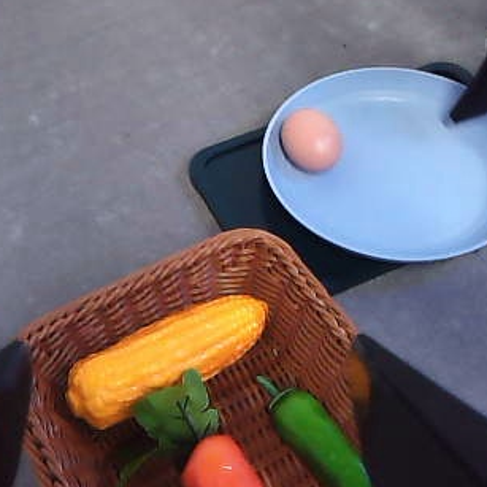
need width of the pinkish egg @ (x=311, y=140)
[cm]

4.7 cm

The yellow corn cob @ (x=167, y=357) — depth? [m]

0.435 m

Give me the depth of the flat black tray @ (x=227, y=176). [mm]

596 mm

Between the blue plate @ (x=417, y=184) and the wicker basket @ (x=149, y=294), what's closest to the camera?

the wicker basket

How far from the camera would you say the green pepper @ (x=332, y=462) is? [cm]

40.6 cm

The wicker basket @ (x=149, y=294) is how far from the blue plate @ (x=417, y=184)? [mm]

245 mm

